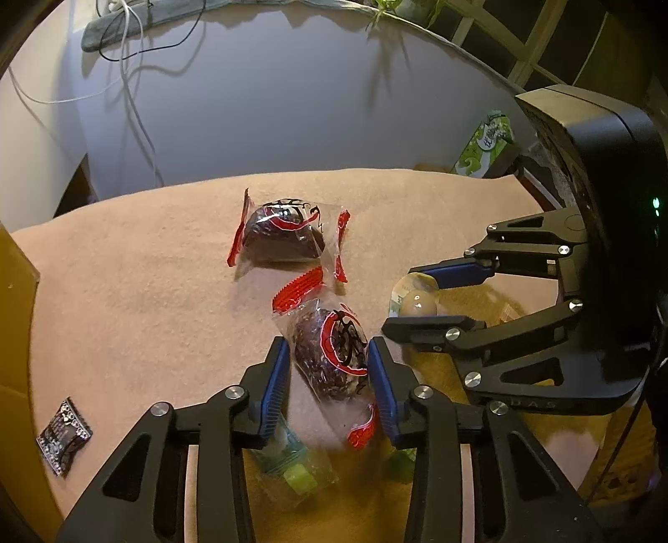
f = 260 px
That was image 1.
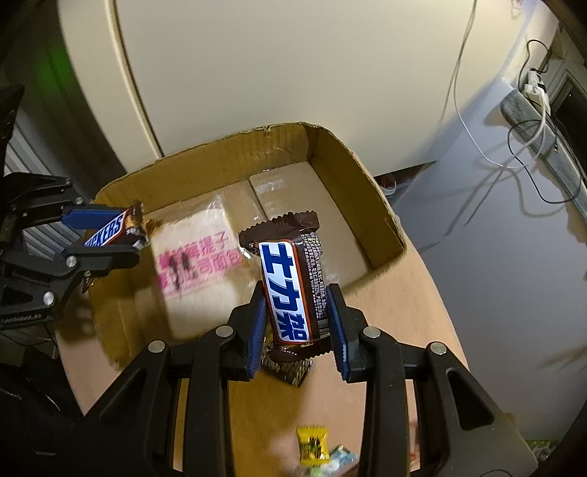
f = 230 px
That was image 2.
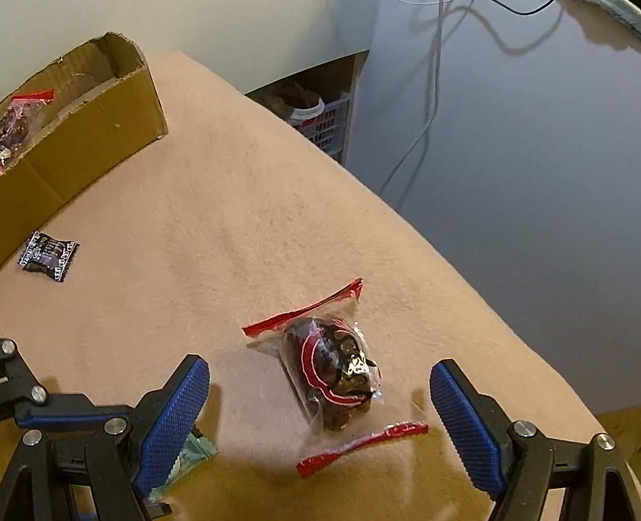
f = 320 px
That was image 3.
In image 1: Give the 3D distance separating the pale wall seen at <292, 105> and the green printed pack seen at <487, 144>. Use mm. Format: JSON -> {"result_mm": 623}
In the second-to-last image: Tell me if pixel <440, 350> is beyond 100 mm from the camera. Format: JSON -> {"result": false}
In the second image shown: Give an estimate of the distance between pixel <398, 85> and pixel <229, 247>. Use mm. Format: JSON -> {"result_mm": 295}
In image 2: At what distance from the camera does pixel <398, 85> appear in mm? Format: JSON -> {"result_mm": 238}
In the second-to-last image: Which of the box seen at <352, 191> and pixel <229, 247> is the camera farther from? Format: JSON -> {"result": "box seen at <352, 191>"}
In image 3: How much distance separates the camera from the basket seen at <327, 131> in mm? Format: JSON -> {"result_mm": 708}
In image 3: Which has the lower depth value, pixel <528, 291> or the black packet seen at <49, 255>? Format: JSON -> {"result": "black packet seen at <49, 255>"}
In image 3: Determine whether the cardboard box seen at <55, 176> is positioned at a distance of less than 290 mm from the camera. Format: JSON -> {"result": true}
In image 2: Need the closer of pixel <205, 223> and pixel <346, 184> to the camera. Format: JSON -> {"result": "pixel <205, 223>"}
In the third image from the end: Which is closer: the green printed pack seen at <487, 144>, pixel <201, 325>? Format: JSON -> {"result": "pixel <201, 325>"}
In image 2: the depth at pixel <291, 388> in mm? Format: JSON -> {"result_mm": 167}
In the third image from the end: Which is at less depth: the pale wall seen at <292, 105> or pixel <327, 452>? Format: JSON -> {"result": "pixel <327, 452>"}
